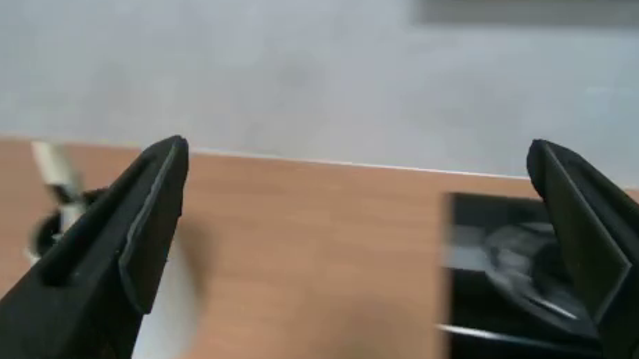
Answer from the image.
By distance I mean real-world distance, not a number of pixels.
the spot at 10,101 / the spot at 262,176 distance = 0.694 metres
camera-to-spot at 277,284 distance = 0.704 metres
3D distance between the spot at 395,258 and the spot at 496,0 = 0.465 metres
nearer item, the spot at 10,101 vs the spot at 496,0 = the spot at 496,0
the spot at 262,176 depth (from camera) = 0.965 metres
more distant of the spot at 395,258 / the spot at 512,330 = the spot at 395,258
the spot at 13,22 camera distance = 0.991 metres
